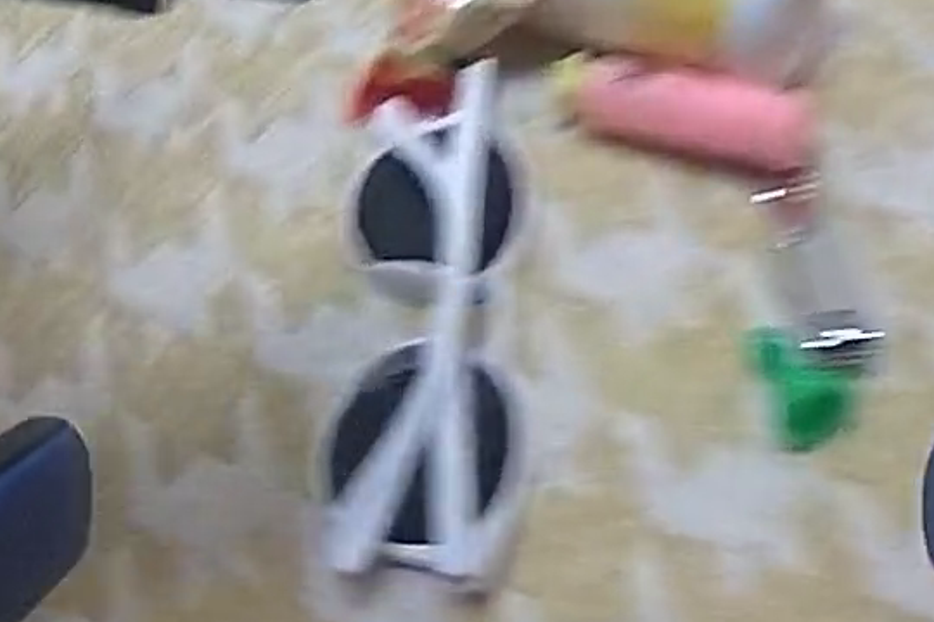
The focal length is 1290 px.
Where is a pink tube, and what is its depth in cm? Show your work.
Location: (649, 104)
Edges: (563, 86), (814, 139)
Span in pixels = √((814 - 563)² + (139 - 86)²) = 257 px
Real span ≈ 5.9 cm
Depth = focal length × real span / span in pixels = 1290 × 5.9 / 257 = 29.6 cm
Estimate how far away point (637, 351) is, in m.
0.26
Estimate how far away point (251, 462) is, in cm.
25.8
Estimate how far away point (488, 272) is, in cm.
28.2
